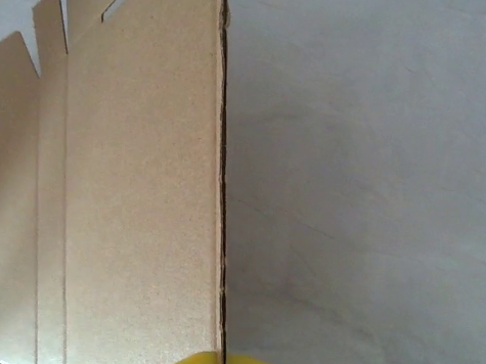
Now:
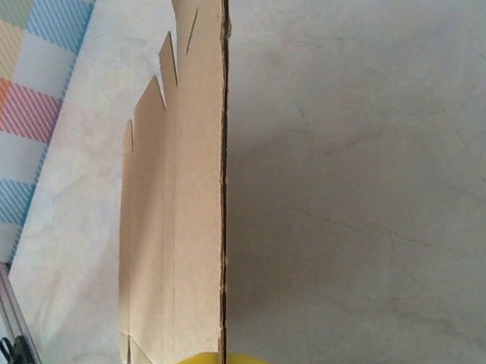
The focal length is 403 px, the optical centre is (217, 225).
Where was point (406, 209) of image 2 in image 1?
[312, 196]
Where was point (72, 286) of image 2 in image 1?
out of view
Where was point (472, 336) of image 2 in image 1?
[356, 326]
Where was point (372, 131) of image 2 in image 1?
[288, 111]
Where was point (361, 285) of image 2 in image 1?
[257, 268]
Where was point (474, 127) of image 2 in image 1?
[385, 128]
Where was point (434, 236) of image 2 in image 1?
[335, 228]
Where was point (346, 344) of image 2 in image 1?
[234, 326]
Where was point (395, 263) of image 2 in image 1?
[294, 249]
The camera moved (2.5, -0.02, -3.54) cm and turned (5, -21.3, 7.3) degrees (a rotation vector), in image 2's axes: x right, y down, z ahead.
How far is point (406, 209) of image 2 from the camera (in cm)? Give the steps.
Same point in image 1: (312, 196)
Lens distortion: small
Corrected for the turn = (312, 196) rotated by (-5, 21.3, -7.3) degrees = (490, 205)
Disparity in x = 490 - 406 = 84 px
Pixels from centre = 490 - 217 = 273 px
Depth = (focal length · move right - pixels from centre · move ahead) / disparity = (403 · 2.5 - 273 · (-3.54)) / 84 = (1007.5 - (-966.42)) / 84 = 1973.92 / 84 = 23.5 cm
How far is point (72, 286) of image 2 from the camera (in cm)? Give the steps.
Same point in image 1: out of view, so can't triangulate
Estimated depth ≈ 55.4 cm
